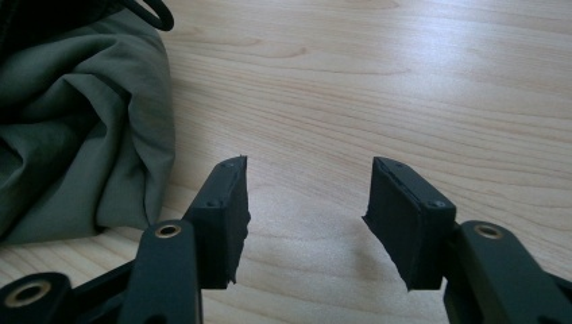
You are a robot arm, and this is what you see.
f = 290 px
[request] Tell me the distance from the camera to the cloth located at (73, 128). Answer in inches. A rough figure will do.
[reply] 6
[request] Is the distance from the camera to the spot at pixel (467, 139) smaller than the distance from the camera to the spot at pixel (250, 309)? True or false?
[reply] false
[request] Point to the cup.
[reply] no cup in view
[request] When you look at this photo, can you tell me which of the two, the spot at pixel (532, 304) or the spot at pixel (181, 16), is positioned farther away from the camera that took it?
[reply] spot at pixel (181, 16)
